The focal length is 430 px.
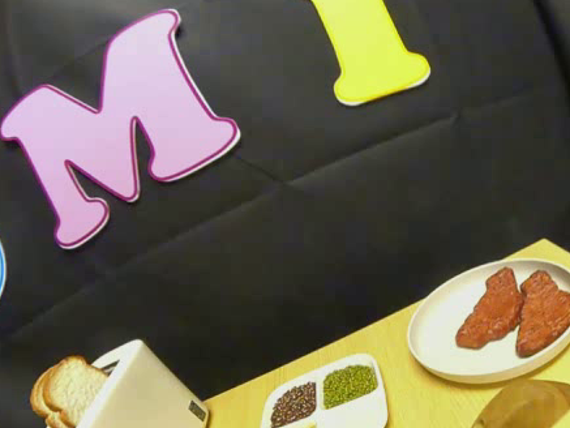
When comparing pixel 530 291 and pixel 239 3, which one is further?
pixel 239 3

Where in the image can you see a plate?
[441,346]

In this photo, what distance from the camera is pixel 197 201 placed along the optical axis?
0.635 metres

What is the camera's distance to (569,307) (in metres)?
0.328

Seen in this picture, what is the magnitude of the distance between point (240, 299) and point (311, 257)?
0.136 metres

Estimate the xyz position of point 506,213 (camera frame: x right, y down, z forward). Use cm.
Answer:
(39.4, -1.1, 67.8)

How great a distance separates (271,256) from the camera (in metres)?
0.654

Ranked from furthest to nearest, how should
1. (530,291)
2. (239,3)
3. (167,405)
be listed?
(239,3), (167,405), (530,291)

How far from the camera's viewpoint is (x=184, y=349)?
0.663 m

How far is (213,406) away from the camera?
556mm

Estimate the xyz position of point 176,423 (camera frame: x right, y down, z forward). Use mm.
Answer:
(-158, 285, 462)

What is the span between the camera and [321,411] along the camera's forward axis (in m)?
0.405

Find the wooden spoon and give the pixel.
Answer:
(506, 424)

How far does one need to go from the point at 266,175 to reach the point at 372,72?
0.251 m

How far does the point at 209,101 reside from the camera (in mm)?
617

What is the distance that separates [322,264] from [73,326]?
45.7 cm

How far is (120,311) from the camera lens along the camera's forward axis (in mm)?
647

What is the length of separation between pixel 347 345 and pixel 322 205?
247 mm

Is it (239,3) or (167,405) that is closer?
(167,405)
